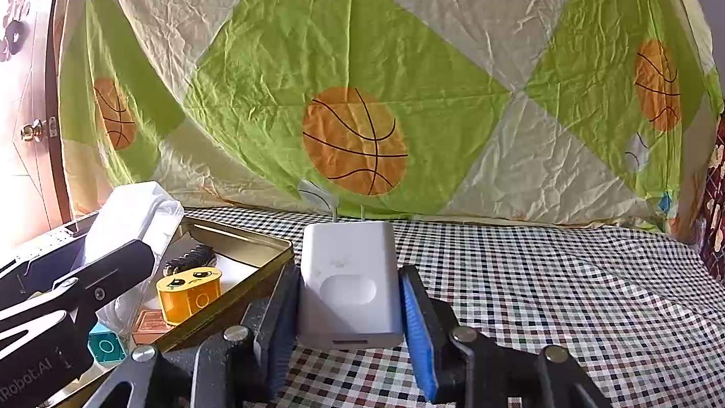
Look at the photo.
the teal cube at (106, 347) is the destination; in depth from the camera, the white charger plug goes farther
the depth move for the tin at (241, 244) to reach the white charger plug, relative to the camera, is closer
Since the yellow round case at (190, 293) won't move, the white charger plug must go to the left in the image to meet it.
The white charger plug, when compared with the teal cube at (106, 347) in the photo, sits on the right.
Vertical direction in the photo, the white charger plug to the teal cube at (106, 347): down.
